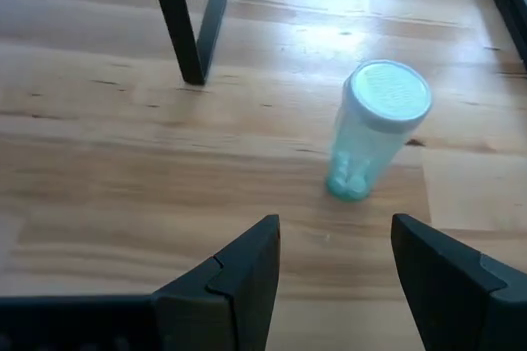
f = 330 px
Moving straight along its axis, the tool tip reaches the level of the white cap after 0.9 cm.
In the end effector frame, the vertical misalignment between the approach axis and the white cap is 4.3 cm up.
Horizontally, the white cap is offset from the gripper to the right.
